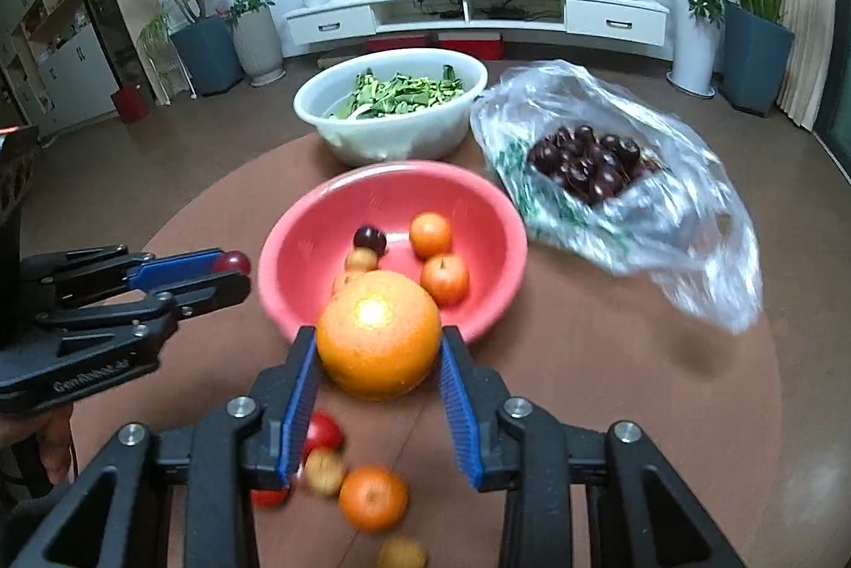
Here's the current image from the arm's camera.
Of the dark cherry at (370, 237) and the orange at (381, 326), is the orange at (381, 326) the one that isn't nearer the camera?
Answer:
No.
Would the orange at (381, 326) lead if the orange at (381, 326) and the dark cherry at (370, 237) got reeled in toward the camera together?
Answer:
Yes.
